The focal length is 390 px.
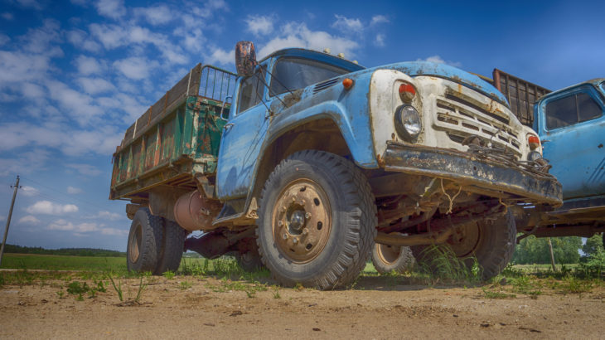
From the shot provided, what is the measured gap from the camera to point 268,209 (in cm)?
364

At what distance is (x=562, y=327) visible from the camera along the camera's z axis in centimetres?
181

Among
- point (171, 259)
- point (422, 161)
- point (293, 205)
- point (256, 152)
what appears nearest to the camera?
point (422, 161)

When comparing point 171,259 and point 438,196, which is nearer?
point 438,196

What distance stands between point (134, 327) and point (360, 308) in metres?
1.24

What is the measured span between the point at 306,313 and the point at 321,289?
859 mm

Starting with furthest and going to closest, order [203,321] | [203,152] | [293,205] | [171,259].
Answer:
[171,259] > [203,152] > [293,205] > [203,321]

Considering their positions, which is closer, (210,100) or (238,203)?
(238,203)

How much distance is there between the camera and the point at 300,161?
11.4ft

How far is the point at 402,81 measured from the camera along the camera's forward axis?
3.04 m

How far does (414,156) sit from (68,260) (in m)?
21.0

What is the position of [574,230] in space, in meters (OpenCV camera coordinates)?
(4.07, 0.91, 5.79)

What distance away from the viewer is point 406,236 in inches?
155

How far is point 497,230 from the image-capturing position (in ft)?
14.3

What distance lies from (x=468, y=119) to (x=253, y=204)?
2.22m

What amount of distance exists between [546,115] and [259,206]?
16.0ft

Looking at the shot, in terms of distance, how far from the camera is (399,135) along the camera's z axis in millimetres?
2865

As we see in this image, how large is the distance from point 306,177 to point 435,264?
7.81 feet

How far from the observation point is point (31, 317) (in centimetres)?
205

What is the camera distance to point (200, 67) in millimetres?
5832

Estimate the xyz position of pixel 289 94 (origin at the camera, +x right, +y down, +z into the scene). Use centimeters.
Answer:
(-14, -79, 411)

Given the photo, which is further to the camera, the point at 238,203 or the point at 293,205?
the point at 238,203

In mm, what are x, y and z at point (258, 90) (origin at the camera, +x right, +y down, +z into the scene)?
(-560, -999, 4895)
